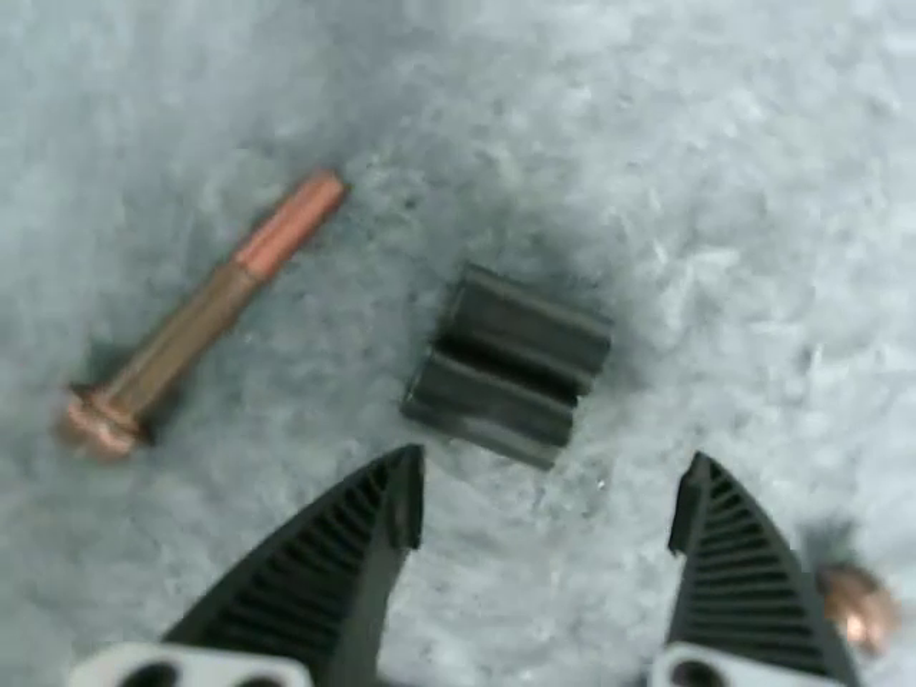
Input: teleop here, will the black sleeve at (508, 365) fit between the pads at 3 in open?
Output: yes
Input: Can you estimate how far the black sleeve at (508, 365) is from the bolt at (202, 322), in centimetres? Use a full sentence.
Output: The actual distance between the bolt at (202, 322) and the black sleeve at (508, 365) is close to 6.2 cm.
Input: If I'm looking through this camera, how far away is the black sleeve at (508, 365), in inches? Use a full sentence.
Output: The depth of the black sleeve at (508, 365) is 5.3 in.
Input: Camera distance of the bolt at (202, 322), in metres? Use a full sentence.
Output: The distance from the camera to the bolt at (202, 322) is 0.130 m.
